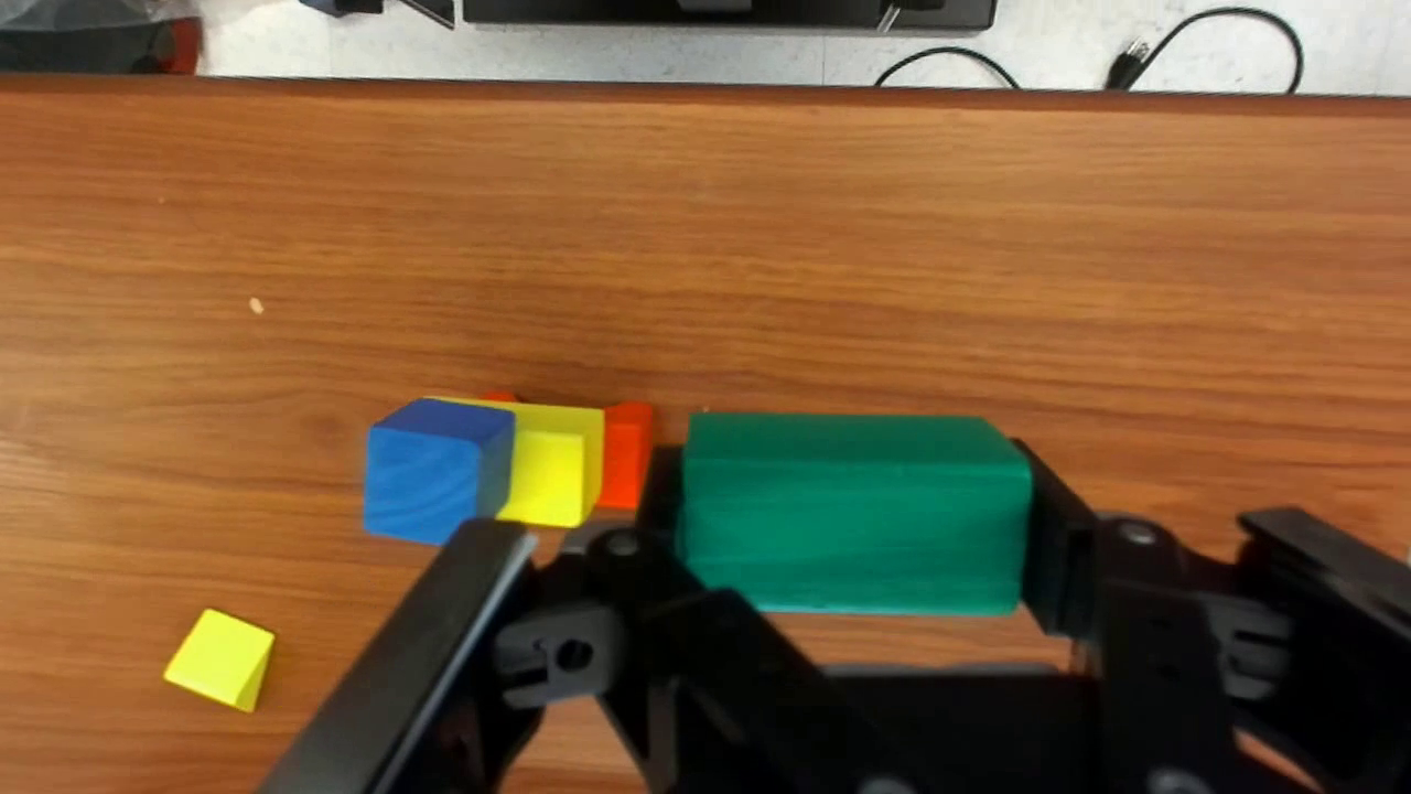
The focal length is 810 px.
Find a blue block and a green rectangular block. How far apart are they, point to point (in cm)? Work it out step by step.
Blue block: pixel (443, 442), depth ≈ 21.5 cm
Green rectangular block: pixel (854, 514), depth ≈ 15.1 cm
Difference across the image ≈ 9.8 cm
Depth difference = 21.5 − 15.1 = 6.4 cm
Straight-line distance = √(difference across the image² + depth difference²) = √(9.8² + 6.4²) = 11.7 cm
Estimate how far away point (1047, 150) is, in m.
0.266
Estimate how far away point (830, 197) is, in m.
0.276
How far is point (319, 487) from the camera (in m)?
0.322
